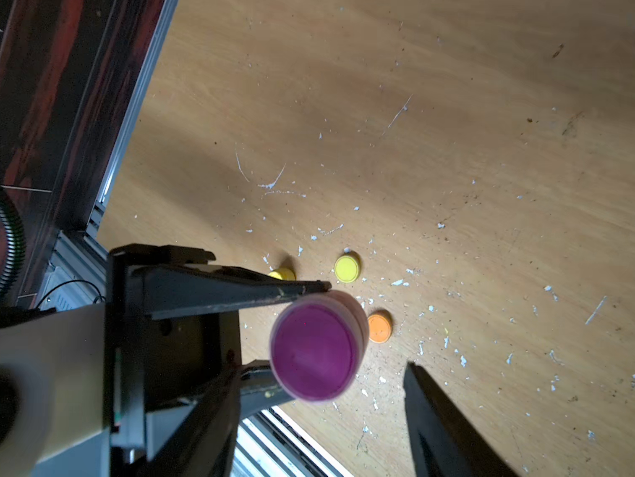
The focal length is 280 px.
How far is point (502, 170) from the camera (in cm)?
30.6
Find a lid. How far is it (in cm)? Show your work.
Pixel: (314, 351)
Edge pixels: (269, 346), (366, 346)
Apparent span = 366 - 269 = 97 px
Real span ≈ 3.3 cm
Distance from the camera = focal length × real span / apparent span = 280 × 3.3 / 97 = 9.5 cm
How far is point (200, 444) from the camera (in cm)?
7.5
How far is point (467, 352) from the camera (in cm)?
31.5
